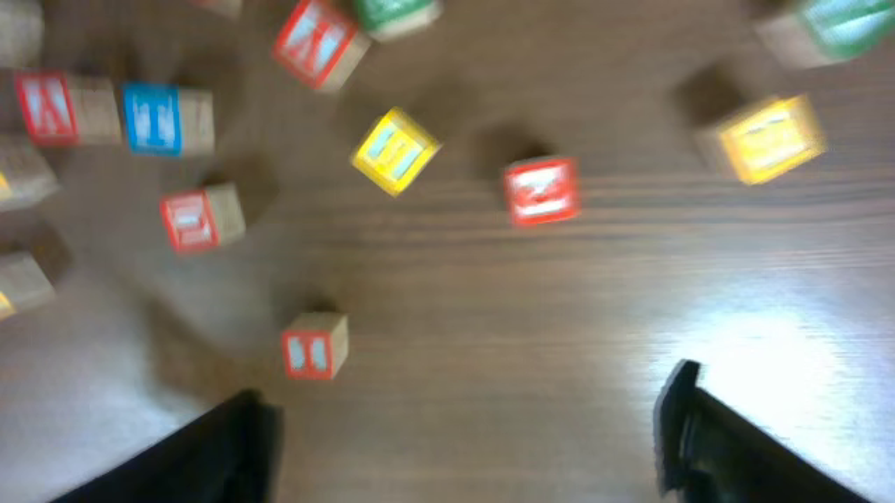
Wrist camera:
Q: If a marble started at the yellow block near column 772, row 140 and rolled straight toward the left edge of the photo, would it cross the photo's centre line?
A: Yes.
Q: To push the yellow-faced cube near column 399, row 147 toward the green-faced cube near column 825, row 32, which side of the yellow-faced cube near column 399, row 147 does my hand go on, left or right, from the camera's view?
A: Left.
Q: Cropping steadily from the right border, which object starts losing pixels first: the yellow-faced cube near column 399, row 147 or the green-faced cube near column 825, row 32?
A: The green-faced cube.
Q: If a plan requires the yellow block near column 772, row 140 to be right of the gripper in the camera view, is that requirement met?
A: Yes.
